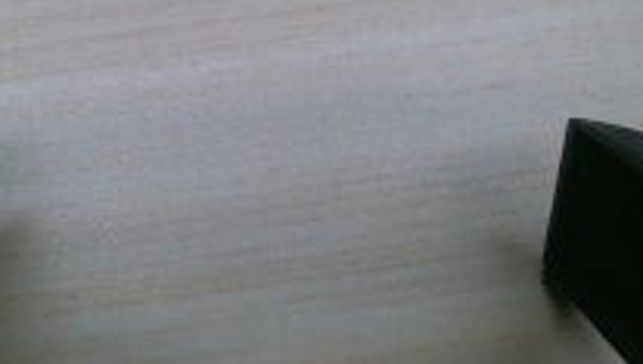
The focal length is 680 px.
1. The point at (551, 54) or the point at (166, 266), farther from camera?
The point at (551, 54).
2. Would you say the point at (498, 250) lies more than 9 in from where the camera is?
No.
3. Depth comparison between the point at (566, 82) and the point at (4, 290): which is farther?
The point at (566, 82).
